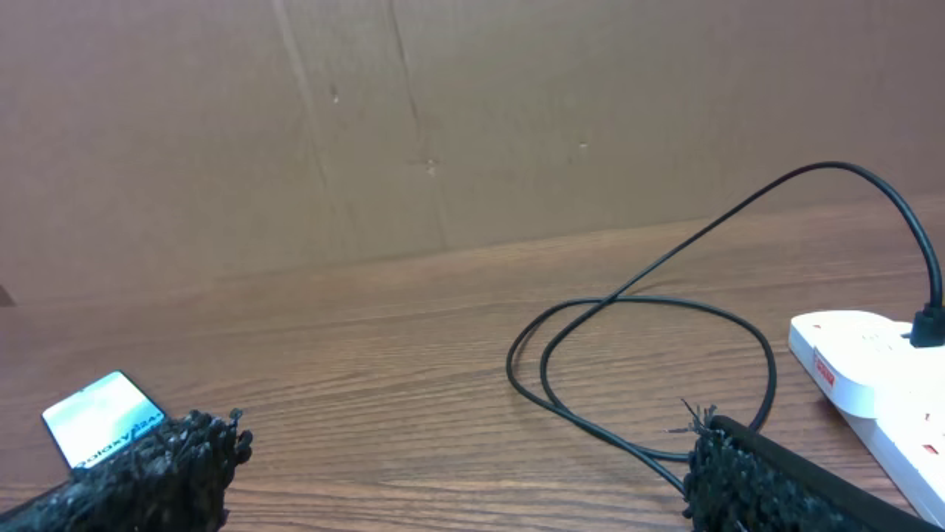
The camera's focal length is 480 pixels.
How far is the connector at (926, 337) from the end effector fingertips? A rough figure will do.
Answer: about 295 mm
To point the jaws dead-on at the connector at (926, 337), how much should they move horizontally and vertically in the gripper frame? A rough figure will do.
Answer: right by 246 mm, down by 71 mm
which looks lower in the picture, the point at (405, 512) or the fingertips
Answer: the point at (405, 512)
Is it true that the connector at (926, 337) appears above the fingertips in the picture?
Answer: yes
